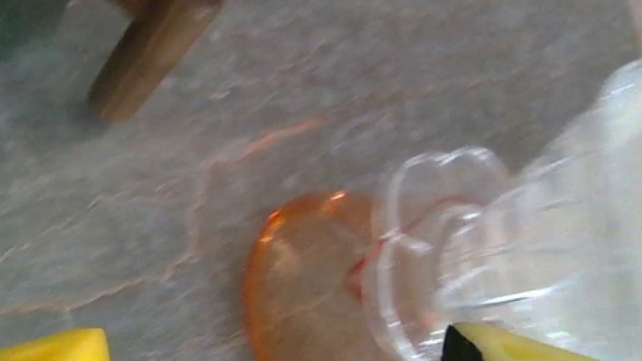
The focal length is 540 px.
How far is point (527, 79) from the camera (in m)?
0.446
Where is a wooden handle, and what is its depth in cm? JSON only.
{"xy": [185, 3], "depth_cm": 14.8}
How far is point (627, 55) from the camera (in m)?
0.602
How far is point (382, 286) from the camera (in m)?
0.171
